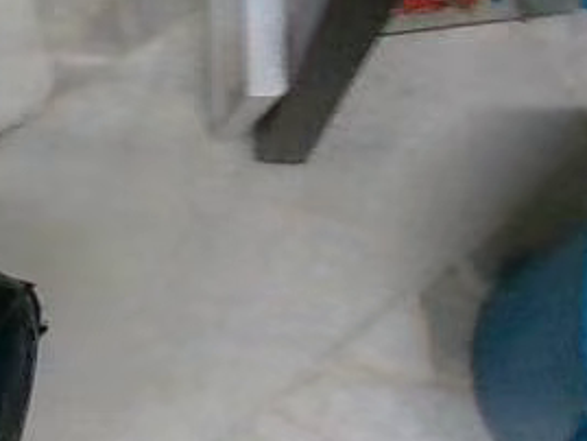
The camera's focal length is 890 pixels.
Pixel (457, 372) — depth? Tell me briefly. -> Looks like 0.688 m.
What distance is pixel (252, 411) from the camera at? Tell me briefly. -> Close to 0.657 m.
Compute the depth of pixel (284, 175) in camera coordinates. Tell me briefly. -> About 0.692 m from the camera.
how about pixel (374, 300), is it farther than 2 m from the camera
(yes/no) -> no
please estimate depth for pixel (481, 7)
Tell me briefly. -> The camera is 0.740 m from pixel (481, 7).
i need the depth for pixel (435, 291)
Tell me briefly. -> Somewhere near 0.699 m.
